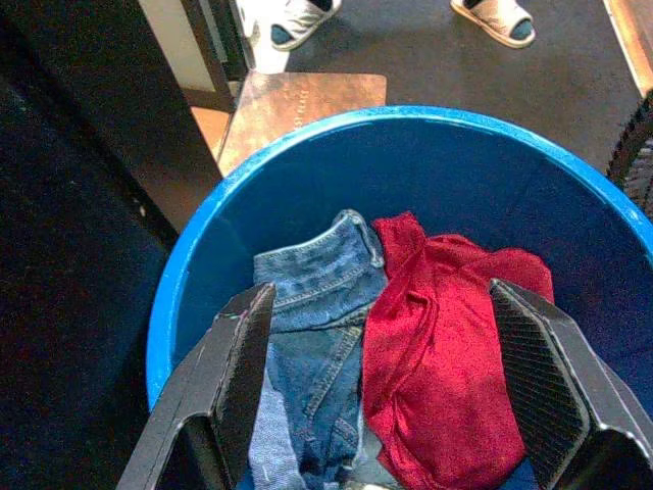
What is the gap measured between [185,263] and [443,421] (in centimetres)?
23.5

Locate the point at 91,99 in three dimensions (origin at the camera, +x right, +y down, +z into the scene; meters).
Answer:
(-0.127, -0.080, 0.223)

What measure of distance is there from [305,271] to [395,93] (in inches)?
34.30

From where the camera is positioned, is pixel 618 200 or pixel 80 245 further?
pixel 618 200

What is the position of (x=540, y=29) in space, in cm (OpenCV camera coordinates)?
(58.1, -61.2, 116.7)

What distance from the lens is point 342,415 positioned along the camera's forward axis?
0.35 metres

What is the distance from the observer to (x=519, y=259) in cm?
34.6

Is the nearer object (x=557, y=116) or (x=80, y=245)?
(x=80, y=245)

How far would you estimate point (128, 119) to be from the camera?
0.840 feet

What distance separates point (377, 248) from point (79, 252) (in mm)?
229

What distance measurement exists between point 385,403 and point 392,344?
5.4cm

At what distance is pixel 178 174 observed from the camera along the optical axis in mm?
324

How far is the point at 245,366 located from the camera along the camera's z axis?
0.281ft

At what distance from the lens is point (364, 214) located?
1.254 feet

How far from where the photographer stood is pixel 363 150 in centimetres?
32.9

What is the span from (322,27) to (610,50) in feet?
2.55

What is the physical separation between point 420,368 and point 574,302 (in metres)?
0.13

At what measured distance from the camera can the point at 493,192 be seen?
0.34m

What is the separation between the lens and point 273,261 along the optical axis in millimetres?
325

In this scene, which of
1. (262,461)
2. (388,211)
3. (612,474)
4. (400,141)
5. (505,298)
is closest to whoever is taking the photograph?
(612,474)

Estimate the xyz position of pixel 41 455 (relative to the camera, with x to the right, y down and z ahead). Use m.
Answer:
(-0.124, 0.088, 0.183)

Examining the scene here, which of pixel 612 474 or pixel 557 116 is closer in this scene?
pixel 612 474

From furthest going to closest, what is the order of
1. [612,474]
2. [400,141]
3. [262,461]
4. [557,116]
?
[557,116] > [400,141] > [262,461] > [612,474]
